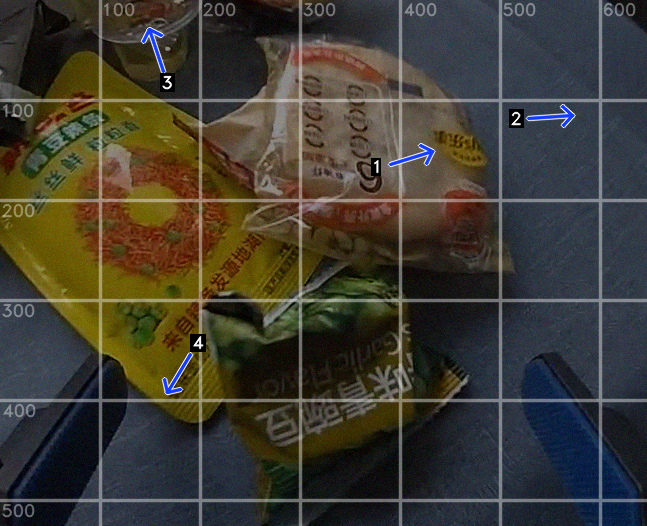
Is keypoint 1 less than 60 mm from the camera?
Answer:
no
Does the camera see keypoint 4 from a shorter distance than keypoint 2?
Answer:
yes
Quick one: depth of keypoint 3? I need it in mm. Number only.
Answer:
161
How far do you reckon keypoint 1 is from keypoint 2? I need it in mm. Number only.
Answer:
108
